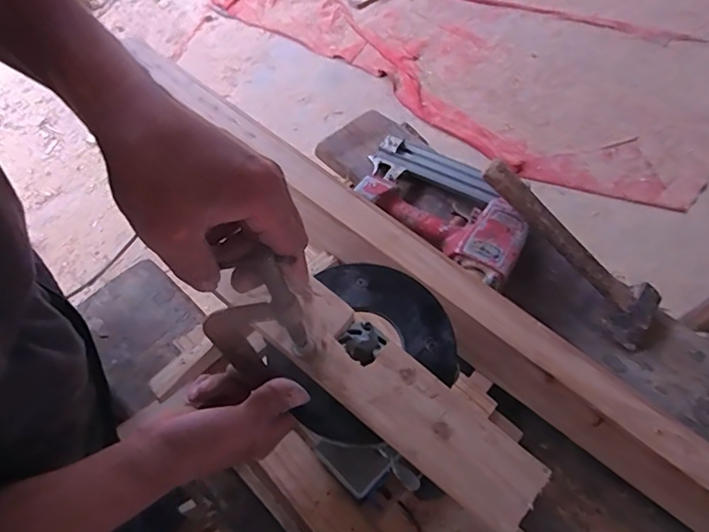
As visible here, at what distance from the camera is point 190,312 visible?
0.654 meters

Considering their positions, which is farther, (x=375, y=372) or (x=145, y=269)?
(x=145, y=269)

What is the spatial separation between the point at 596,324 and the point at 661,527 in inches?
9.58

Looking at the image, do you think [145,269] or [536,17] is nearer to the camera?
[145,269]

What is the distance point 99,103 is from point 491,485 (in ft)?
1.109

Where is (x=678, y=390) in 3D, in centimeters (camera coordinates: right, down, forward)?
(40.8, 15.6, 63.0)

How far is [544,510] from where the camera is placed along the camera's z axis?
0.549m

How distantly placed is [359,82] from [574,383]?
1622 millimetres

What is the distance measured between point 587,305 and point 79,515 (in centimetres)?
62.3

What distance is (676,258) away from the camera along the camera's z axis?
157.4cm

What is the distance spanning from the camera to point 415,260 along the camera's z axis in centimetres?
57.3

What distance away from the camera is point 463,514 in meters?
1.124

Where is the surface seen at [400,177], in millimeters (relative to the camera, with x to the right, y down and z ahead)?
(71, -138, 781)

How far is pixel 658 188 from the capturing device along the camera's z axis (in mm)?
1718

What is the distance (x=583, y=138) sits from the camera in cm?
186.3

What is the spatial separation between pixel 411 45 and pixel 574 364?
72.71 inches

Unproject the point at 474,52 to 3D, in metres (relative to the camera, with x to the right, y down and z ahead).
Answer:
(0.509, -0.908, 2.124)

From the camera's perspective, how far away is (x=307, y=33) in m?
2.154

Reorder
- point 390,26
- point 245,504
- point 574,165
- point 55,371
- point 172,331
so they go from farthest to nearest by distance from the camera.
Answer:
1. point 390,26
2. point 574,165
3. point 172,331
4. point 245,504
5. point 55,371

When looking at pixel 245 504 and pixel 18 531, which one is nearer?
pixel 18 531

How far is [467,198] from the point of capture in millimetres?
755

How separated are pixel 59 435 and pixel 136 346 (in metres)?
0.250

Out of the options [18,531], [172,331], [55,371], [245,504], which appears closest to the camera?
[18,531]
